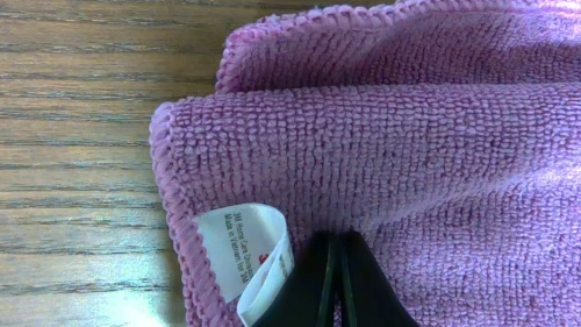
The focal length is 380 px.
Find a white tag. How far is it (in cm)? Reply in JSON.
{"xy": [243, 229], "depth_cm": 8.1}
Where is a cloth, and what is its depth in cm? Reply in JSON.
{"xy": [470, 125], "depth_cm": 8.2}
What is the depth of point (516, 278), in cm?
9.9
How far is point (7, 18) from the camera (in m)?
0.08
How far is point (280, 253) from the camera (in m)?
0.08
